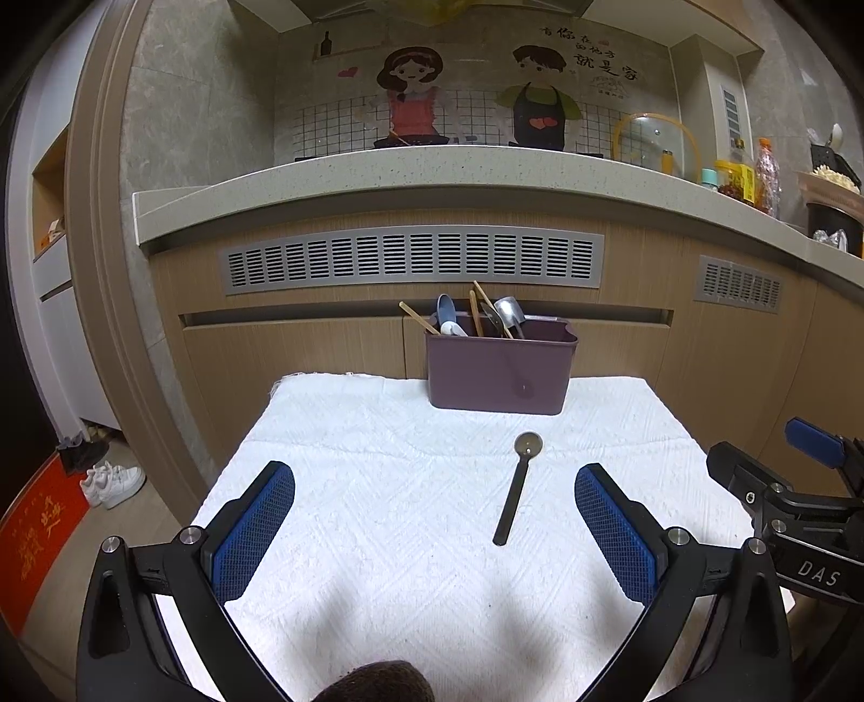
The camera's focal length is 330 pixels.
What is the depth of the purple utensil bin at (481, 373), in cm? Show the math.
Physical size ≈ 17.2 cm
Edges: (427, 358), (571, 367)
Size in the image = √((571 - 427)² + (367 - 358)²) = 144 px
Depth = focal length · physical size / size in the image = 330 · 17.2 / 144 = 39.4 cm
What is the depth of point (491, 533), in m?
0.25
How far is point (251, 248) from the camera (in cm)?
43.0
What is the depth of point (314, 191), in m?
0.37
